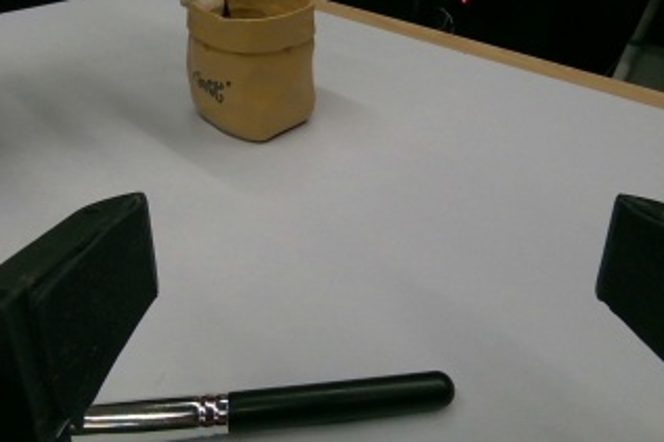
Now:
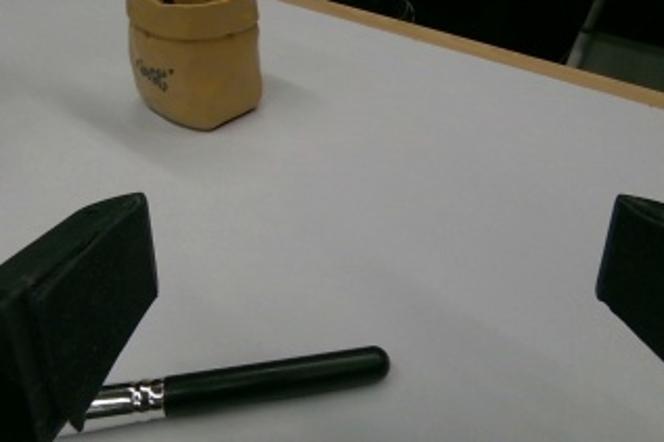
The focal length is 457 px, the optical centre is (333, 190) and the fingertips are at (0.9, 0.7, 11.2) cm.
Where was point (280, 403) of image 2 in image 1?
[342, 426]
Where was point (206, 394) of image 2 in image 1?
[270, 413]
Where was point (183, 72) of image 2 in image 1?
[240, 84]
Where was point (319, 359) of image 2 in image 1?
[385, 382]
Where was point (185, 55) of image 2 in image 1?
[242, 68]
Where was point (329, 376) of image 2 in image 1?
[394, 400]
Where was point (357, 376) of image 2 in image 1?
[421, 401]
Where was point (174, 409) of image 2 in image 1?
[239, 426]
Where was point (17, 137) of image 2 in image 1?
[79, 144]
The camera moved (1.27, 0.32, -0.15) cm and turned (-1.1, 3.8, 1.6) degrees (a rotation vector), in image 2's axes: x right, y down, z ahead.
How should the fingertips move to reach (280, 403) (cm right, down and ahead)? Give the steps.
Same point in image 1: (342, 426)
Lens distortion: small
With the camera's turn undone = (342, 426) rotated by (1.1, -3.8, -1.6) degrees = (318, 415)
Disparity in x = 318 − 280 = 38 px
Pixels from centre = 318 − 333 = -15 px
Depth = (focal length × move right − pixels from centre × move ahead) ÷ disparity = (457 × 1.27 − (-15) × (-0.15)) ÷ 38 = (580.39 − 2.25) ÷ 38 = 578.14 ÷ 38 = 15.2 cm
Right of the camera = (x − centre x) × depth ÷ focal length = (280 − 333) × 15.2 ÷ 457 = -1.8 cm
Down from the camera = (y − centre y) × depth ÷ focal length = (403 − 190) × 15.2 ÷ 457 = 7.1 cm
From the fingertips = (right, down, depth) − fingertips = (-1.8, 7.1, 15.2) − (0.9, 0.7, 11.2) = (-2.7, 6.4, 4.0) cm
Is that point where the fingertips would close? no
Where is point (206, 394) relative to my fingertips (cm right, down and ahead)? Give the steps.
Same point in image 1: (270, 413)
Lens distortion: small
With the camera's turn undone = (270, 413) rotated by (1.1, -3.8, -1.6) degrees = (246, 407)
Disparity in x = 246 − 206 = 40 px
Pixels from centre = 246 − 333 = -87 px
Depth = (focal length × move right − pixels from centre × move ahead) ÷ disparity = (457 × 1.27 − (-87) × (-0.15)) ÷ 40 = (580.39 − 13.05) ÷ 40 = 567.34 ÷ 40 = 14.2 cm
Right of the camera = (x − centre x) × depth ÷ focal length = (206 − 333) × 14.2 ÷ 457 = -3.9 cm
Down from the camera = (y − centre y) × depth ÷ focal length = (394 − 190) × 14.2 ÷ 457 = 6.3 cm
From the fingertips = (right, down, depth) − fingertips = (-3.9, 6.3, 14.2) − (0.9, 0.7, 11.2) = (-4.8, 5.6, 3.0) cm
Is that point where the fingertips would close? no
